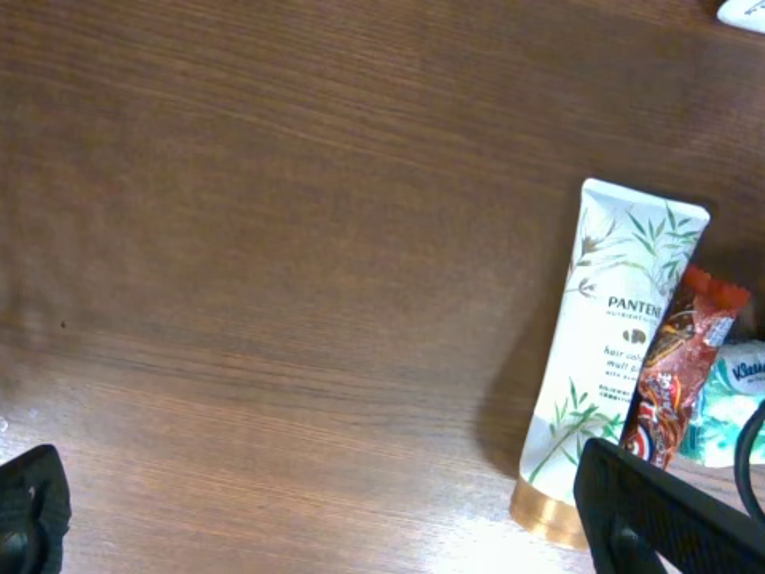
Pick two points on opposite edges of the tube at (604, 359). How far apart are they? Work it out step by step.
Actual size ≈ 21.3 cm
Edges: (557, 543), (648, 194)
Size in pixels = sqrt((648 - 557)^2 + (543 - 194)^2) = 361 px
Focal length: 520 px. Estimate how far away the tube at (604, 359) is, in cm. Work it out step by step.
Distance from the camera = focal length * actual size / size in pixels = 520 * 21.3 / 361 = 30.7 cm
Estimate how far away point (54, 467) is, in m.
0.09
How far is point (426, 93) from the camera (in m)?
0.30
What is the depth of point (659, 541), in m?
0.07
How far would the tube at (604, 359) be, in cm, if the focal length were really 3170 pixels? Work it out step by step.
Distance from the camera = focal length * actual size / size in pixels = 3170 * 21.3 / 361 = 187.0 cm
